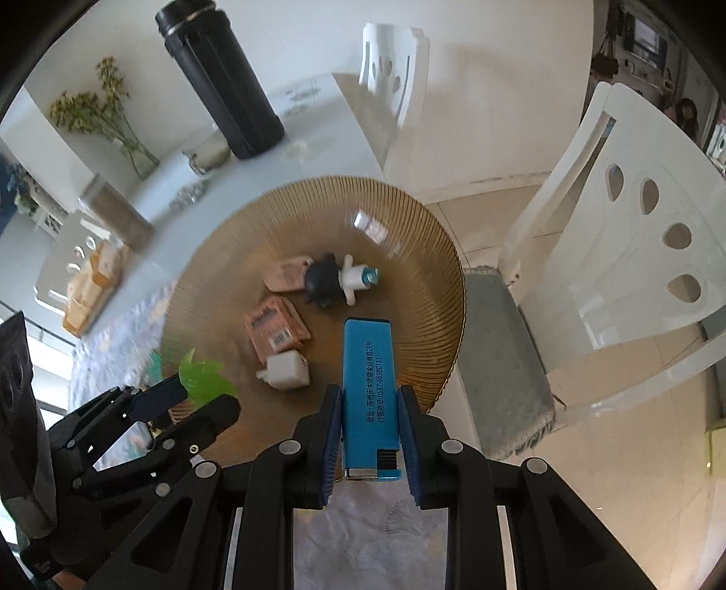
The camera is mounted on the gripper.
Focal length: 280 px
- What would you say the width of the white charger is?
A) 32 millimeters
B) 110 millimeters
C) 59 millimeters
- A
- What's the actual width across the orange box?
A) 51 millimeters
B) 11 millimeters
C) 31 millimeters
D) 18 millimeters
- A
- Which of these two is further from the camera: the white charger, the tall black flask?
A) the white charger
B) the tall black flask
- B
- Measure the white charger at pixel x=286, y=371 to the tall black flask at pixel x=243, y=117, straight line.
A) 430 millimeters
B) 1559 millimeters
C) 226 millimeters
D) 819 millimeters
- A
